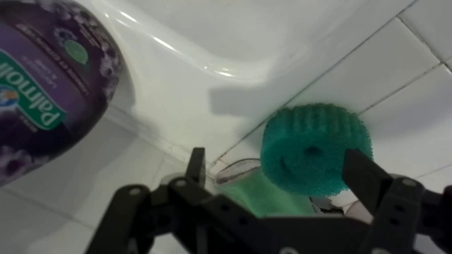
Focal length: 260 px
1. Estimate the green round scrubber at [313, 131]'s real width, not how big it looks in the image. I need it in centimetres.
9.1
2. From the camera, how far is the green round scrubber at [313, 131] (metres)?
0.210
